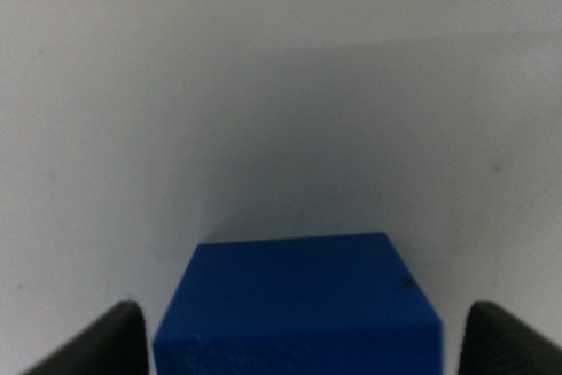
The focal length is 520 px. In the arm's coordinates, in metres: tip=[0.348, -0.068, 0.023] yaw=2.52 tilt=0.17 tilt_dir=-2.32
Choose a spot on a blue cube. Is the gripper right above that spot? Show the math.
Blue cube: at (298, 321)
Spot straight below the gripper: (299, 348)
Offset right in the image ≈ -0.002 m
Offset up in the image ≈ 0.012 m
Image right, in the arm's axes = (cos(yaw), sin(yaw)) = (cos(2.52), sin(2.52)) = (-0.813, 0.582)
Image up, in the arm's axes = (-sin(yaw), cos(yaw)) = (-0.582, -0.813)
Move = offset right * image right + offset up * image up = -0.002 * (-0.813, 0.582) + 0.012 * (-0.582, -0.813) = (-0.005, -0.011) m
Goal = tip + move = (0.348, -0.068) + (-0.005, -0.011) = (0.343, -0.079) m
Distance to move = sqrt((-0.005)^2 + (-0.011)^2) = 0.012 m
Lined up (within 0.02 m)? 0.012 < 0.02, so yes
